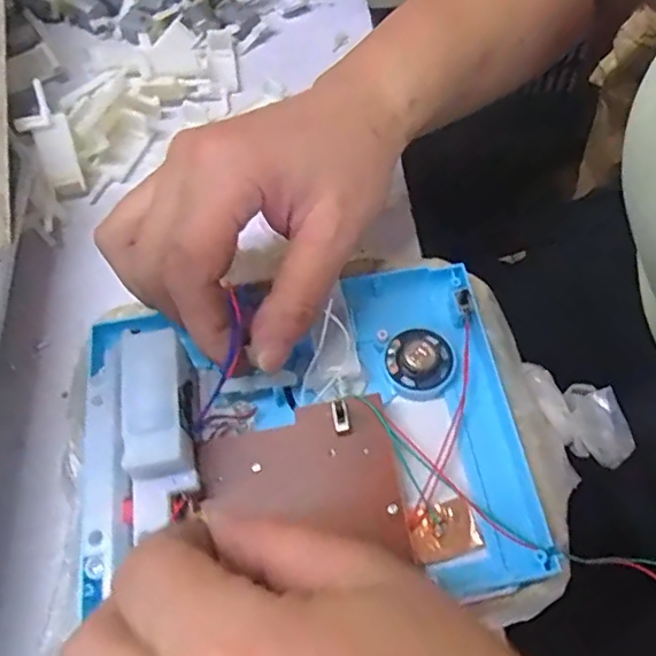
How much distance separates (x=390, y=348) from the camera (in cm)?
27.2

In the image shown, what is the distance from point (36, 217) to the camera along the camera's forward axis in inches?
13.80

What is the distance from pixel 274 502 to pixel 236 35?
30.7 centimetres

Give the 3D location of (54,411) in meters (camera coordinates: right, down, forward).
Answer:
(-0.122, 0.037, 0.305)

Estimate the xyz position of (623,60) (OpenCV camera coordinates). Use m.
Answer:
(0.265, -0.241, 0.544)

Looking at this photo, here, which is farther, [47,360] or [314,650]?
[47,360]

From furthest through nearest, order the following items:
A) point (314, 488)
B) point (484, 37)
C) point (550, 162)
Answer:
point (550, 162) → point (484, 37) → point (314, 488)

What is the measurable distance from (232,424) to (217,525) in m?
0.065

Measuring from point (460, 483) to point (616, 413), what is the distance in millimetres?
67

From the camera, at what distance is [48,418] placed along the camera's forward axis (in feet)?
0.992

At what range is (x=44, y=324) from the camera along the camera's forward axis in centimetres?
32.4

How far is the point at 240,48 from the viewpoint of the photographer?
415mm

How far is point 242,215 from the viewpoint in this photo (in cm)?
22.3

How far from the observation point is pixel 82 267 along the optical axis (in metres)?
0.341

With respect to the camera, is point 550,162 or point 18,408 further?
point 550,162

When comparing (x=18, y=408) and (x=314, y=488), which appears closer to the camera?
(x=314, y=488)

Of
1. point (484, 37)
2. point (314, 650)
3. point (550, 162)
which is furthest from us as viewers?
point (550, 162)

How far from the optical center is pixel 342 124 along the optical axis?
0.781 feet

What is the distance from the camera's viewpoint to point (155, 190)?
245 millimetres

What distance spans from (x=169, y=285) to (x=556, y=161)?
773 mm

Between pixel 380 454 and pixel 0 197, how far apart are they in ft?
0.672

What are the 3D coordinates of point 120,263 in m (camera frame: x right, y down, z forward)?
(-0.079, -0.026, 0.256)

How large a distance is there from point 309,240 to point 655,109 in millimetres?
156
